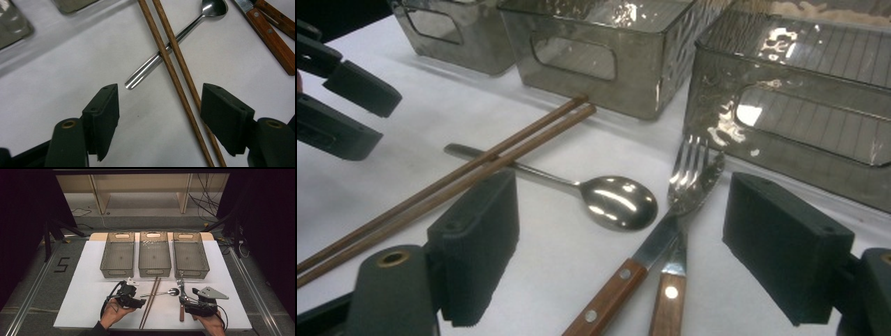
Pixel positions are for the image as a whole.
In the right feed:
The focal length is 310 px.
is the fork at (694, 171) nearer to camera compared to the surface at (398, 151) yes
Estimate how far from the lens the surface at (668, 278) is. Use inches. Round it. 6 in
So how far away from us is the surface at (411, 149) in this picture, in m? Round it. 0.26 m
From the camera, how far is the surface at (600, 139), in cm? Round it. 25 cm
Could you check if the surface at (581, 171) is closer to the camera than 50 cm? yes
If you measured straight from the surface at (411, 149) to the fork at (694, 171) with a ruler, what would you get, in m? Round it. 0.23 m
